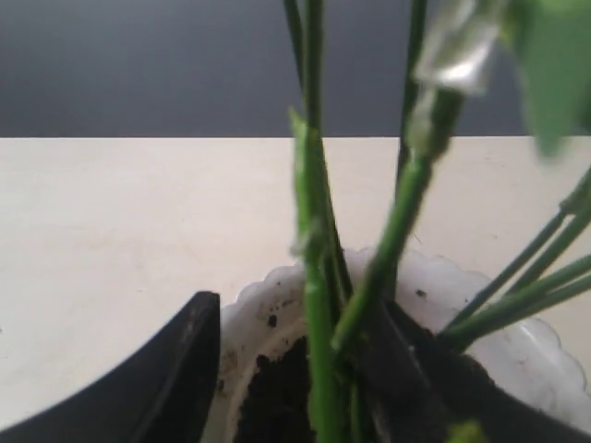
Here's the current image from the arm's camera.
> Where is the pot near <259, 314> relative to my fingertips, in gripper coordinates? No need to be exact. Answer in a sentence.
Using the gripper's own axes, the move from the fingertips to the pot near <259, 314> is 0.01 metres to the left, 0.04 metres down and 0.06 metres forward.
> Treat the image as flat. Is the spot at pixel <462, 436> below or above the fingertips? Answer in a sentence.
The spot at pixel <462, 436> appears below the fingertips in the image.
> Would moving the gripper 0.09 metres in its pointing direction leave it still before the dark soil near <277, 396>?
no
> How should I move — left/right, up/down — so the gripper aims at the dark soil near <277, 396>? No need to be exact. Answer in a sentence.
Go 0.01 metres to the left and 0.06 metres down.
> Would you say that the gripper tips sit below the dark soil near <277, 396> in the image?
No.
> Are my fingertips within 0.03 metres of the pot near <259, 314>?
no
